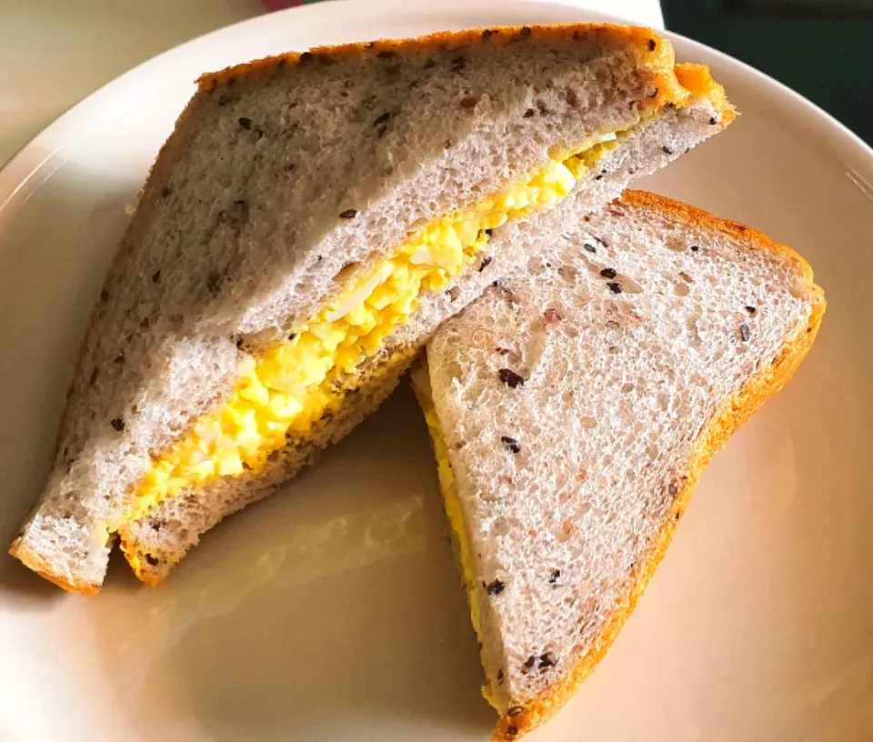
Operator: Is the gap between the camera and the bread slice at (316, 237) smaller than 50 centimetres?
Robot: yes
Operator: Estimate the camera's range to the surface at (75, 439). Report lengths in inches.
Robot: 8.8 inches or so.
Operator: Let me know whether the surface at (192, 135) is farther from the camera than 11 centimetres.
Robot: yes
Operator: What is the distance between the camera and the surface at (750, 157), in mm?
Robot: Estimated at 277 millimetres.
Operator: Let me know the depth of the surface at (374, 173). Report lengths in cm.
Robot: Roughly 21.8 centimetres.
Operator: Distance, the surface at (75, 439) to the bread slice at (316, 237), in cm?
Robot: Somewhere around 5.4 centimetres.
